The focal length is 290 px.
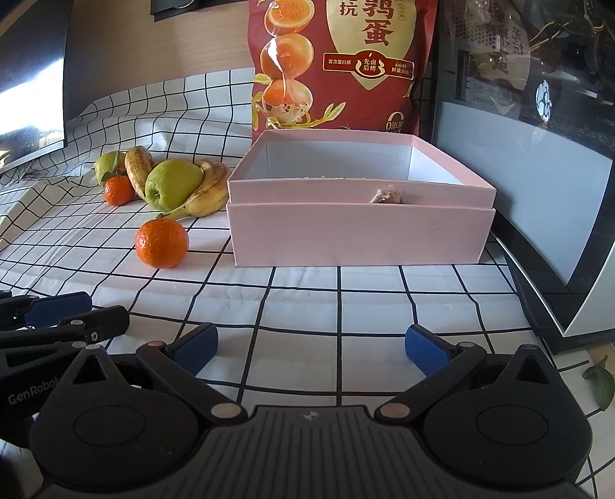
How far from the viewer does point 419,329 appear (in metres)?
0.12

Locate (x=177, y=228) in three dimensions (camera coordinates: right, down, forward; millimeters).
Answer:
(-102, -23, 202)

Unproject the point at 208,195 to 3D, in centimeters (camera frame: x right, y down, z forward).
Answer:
(-10.5, -6.5, 27.8)

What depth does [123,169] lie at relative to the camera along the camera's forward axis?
35.1 cm

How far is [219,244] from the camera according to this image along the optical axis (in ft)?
0.79

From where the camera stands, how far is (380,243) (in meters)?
0.20

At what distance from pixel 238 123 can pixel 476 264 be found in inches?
17.29

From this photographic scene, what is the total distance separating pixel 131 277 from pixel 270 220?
0.13 metres

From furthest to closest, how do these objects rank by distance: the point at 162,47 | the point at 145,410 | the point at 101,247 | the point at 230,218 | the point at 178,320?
the point at 162,47 > the point at 101,247 > the point at 230,218 > the point at 178,320 > the point at 145,410

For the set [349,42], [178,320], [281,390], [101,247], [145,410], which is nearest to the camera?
[145,410]

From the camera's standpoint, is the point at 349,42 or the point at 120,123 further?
the point at 120,123

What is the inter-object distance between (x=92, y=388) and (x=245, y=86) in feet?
1.66

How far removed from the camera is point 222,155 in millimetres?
439

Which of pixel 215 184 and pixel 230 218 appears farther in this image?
pixel 215 184

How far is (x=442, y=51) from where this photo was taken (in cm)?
29.4

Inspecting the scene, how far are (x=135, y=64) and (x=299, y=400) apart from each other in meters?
0.64

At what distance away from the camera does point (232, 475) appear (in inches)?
1.44

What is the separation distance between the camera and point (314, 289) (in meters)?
0.19

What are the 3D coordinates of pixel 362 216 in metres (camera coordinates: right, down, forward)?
(0.034, -0.029, 0.188)

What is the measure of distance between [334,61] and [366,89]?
57 mm

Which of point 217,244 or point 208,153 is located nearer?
point 217,244

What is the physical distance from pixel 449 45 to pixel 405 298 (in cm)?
37.5

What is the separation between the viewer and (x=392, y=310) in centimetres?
17.6
